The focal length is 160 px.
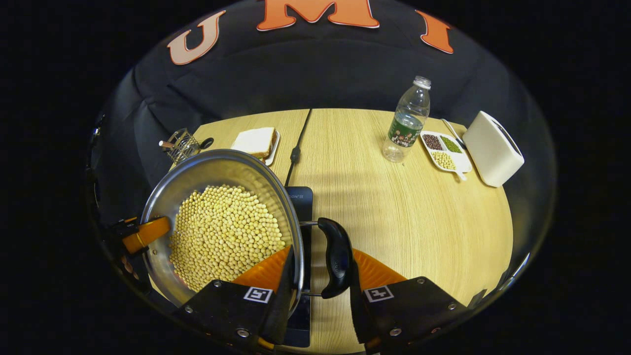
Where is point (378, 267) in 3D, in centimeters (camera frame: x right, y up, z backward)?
(4.7, -5.9, -9.5)

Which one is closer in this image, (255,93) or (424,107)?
(424,107)

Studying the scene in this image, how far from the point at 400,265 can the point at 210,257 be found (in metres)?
0.301

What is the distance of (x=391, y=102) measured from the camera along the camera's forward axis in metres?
0.484

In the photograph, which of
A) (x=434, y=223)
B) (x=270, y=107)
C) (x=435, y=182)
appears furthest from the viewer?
(x=270, y=107)

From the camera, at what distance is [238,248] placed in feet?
0.574

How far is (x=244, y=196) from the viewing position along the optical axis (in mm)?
204

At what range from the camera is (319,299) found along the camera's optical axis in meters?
0.217

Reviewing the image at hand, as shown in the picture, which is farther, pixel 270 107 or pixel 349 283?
pixel 270 107

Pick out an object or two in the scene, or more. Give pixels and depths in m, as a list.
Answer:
- flat black induction cooktop (300,197): 0.308 m
- curved black loop handle (336,257): 0.115 m

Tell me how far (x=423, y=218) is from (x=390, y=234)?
0.287ft

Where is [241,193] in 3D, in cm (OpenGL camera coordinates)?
(-9.7, 0.0, -20.7)

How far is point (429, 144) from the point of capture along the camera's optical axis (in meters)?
0.361

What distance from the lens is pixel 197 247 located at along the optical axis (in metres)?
0.172

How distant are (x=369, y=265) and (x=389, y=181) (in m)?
0.269

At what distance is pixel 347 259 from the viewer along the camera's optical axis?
0.112 metres

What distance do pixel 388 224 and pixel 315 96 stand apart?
537 mm

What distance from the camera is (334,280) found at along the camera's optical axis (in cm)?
10.6
